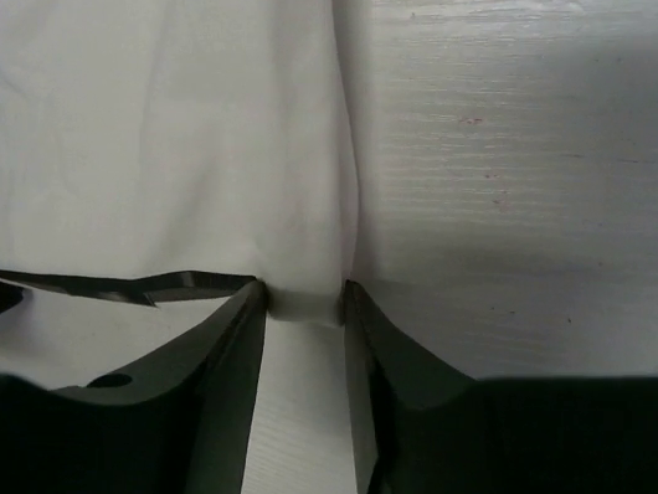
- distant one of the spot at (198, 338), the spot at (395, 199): The spot at (395, 199)
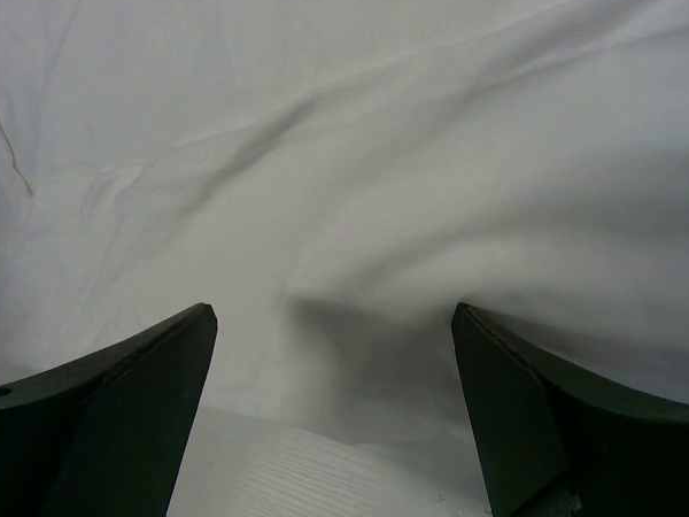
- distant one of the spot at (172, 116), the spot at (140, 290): The spot at (140, 290)
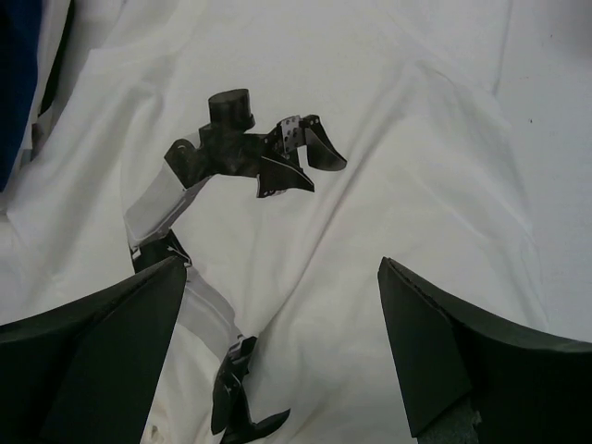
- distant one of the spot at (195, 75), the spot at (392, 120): The spot at (195, 75)
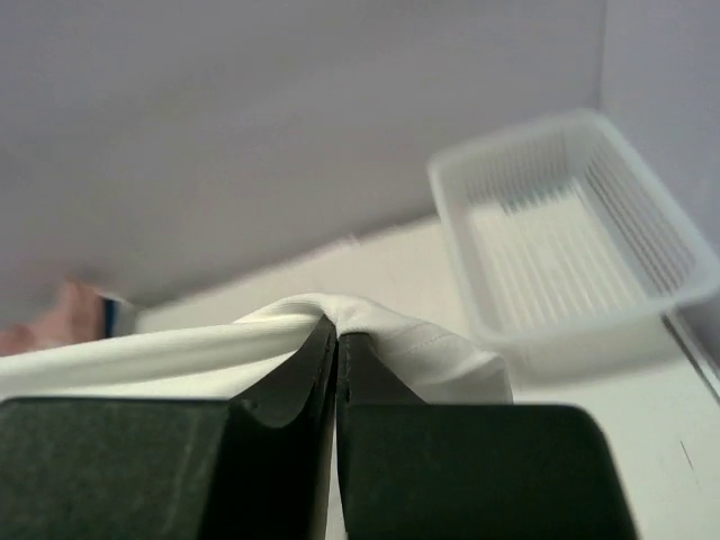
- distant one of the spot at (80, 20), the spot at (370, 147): The spot at (370, 147)
